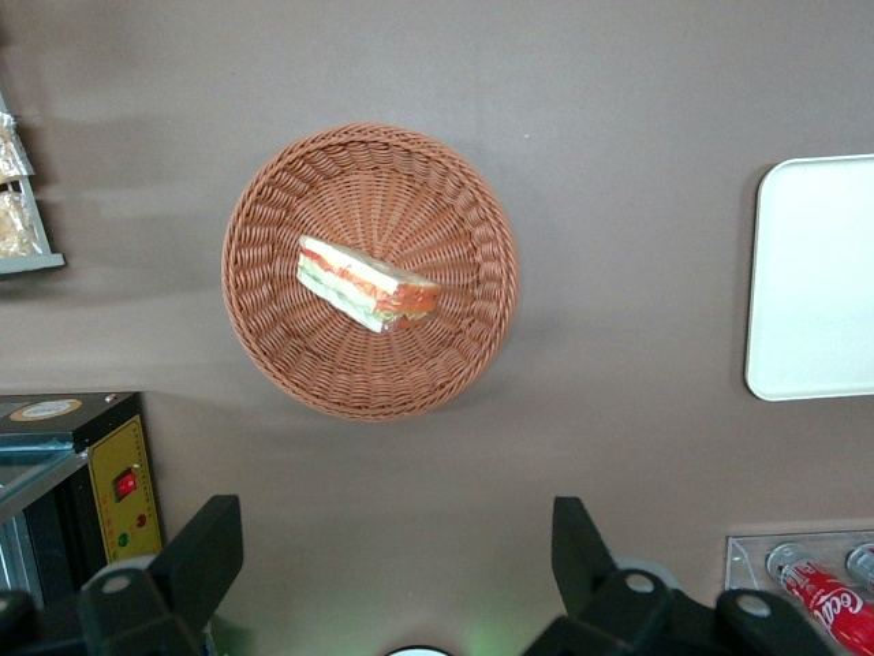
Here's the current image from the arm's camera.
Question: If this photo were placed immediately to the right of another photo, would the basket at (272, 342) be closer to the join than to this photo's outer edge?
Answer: yes

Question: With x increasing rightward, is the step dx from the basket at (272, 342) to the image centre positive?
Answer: yes

